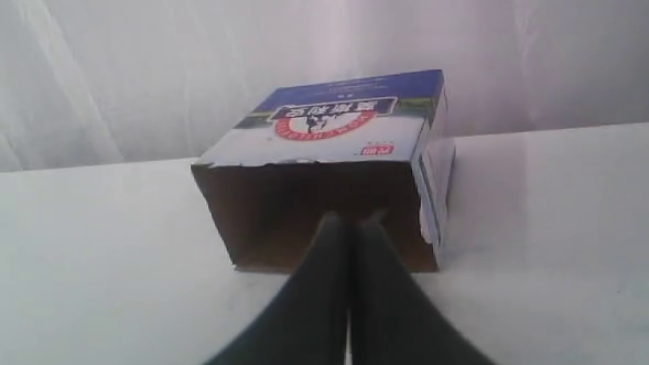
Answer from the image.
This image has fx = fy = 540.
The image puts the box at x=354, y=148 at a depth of 0.533 meters.
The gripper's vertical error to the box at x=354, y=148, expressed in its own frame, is 0.143 meters down.
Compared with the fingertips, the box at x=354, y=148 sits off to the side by 0.008 meters to the right.
